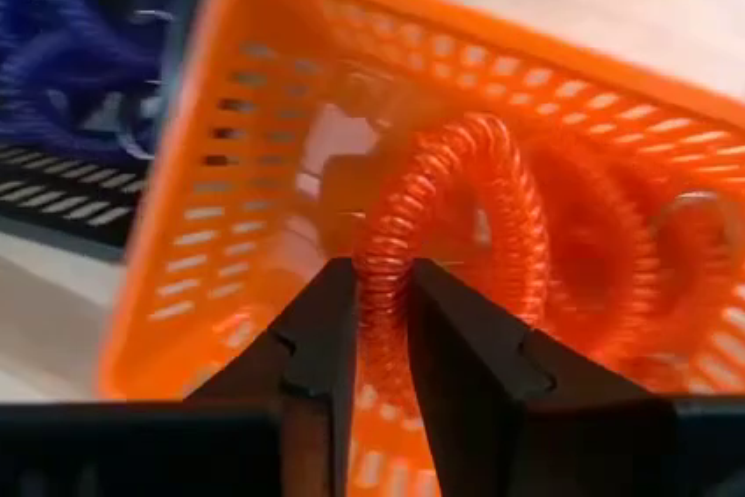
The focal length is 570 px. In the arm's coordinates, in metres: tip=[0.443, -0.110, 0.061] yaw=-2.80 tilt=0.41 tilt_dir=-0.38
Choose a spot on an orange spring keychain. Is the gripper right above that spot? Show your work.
Orange spring keychain: at (464, 216)
Going straight down, the gripper lands at: (384, 280)
Gap right in the picture: about 0.011 m
Gap up in the picture: about 0.005 m
Picture right, in the arm's axes = (cos(yaw), sin(yaw)) = (cos(-2.80), sin(-2.80)) = (-0.942, -0.335)
Picture up, in the arm's axes = (-sin(yaw), cos(yaw)) = (0.335, -0.942)
Move = gap right * picture right + gap up * picture up = 0.011 * (-0.942, -0.335) + 0.005 * (0.335, -0.942) = (-0.009, -0.008) m
New position = tip + move = (0.443, -0.110) + (-0.009, -0.008) = (0.434, -0.118) m
Distance to move = sqrt((-0.009)^2 + (-0.008)^2) = 0.012 m
Lined up (within 0.02 m)? 0.012 < 0.02, so yes
